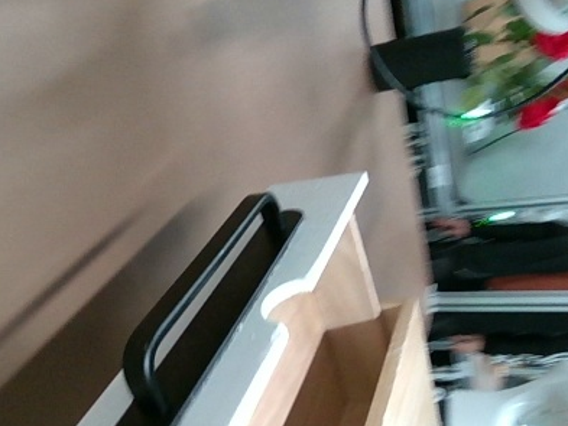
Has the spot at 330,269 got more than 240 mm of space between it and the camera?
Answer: yep
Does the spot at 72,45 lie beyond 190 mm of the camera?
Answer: yep
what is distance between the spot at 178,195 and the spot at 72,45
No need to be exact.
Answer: approximately 168 mm
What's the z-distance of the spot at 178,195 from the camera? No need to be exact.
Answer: approximately 539 mm
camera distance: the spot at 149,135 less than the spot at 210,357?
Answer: nope
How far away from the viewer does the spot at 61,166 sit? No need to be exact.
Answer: approximately 404 mm
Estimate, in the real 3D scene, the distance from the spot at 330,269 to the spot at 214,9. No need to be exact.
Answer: approximately 343 mm
